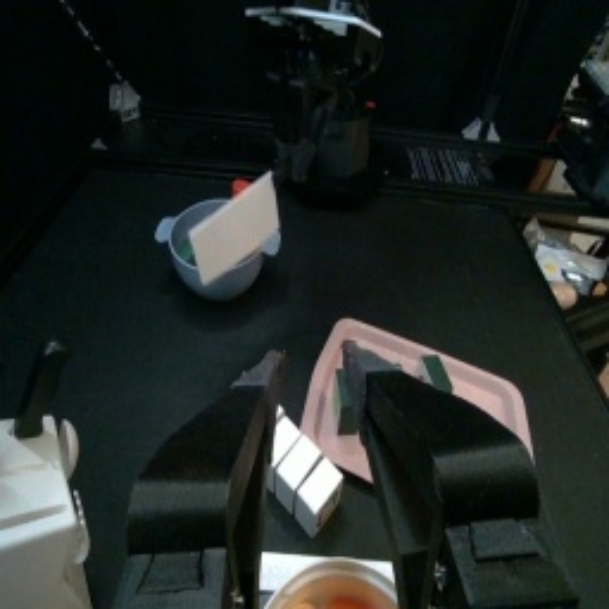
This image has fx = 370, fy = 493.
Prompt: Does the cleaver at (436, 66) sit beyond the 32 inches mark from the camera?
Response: I can't see the cleaver here.

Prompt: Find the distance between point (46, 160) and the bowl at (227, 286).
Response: Approx. 15.6 inches.

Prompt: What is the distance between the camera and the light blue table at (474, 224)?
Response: I can't see the light blue table here.

